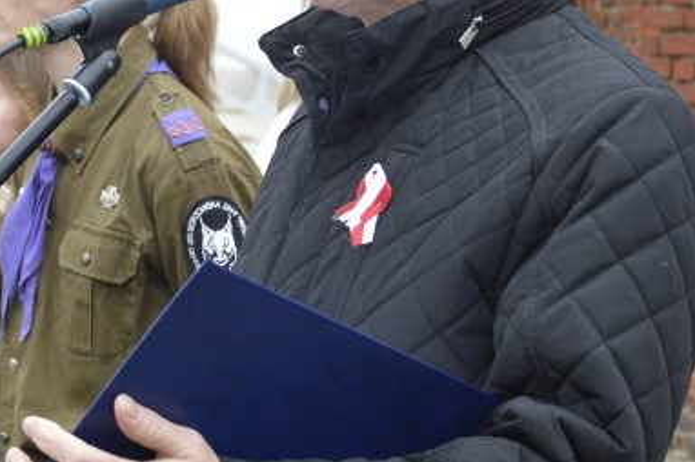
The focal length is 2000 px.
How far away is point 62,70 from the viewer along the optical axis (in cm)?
370

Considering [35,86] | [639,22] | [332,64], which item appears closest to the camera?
[332,64]

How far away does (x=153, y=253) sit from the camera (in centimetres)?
351

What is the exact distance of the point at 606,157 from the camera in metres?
2.13

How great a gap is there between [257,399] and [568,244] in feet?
1.19

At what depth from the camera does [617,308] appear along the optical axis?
2063 millimetres

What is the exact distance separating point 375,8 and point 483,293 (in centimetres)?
42

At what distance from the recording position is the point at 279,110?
23.7 feet

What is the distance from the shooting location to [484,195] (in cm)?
219

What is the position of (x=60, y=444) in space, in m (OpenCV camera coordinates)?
(-0.28, 0.21, 1.94)

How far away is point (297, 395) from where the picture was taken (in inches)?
80.1

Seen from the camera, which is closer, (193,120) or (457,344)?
(457,344)

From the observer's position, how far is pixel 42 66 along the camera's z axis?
4117 mm

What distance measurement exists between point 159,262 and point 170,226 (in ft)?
0.24

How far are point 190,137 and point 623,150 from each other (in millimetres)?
1523

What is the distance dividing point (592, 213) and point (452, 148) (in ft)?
0.77

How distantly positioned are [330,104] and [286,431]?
22.2 inches

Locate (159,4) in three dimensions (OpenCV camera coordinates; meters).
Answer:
(-0.24, -0.29, 2.51)

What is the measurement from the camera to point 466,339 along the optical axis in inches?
85.9

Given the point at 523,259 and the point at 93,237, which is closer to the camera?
the point at 523,259

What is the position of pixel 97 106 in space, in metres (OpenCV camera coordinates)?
(-0.46, -0.23, 3.67)

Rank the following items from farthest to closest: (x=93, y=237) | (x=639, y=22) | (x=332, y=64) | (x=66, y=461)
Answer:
(x=639, y=22)
(x=93, y=237)
(x=332, y=64)
(x=66, y=461)

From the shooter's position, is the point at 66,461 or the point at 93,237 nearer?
the point at 66,461
